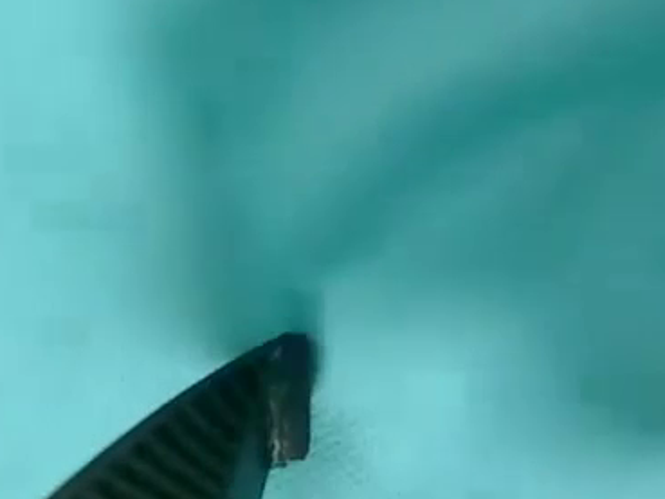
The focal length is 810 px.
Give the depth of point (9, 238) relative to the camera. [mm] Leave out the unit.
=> 126
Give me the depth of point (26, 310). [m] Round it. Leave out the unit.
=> 0.13
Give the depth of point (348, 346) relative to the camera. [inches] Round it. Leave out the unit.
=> 5
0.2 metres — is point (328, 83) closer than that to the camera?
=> yes
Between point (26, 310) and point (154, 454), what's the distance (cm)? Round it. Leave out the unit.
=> 4
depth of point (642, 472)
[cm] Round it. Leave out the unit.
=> 12
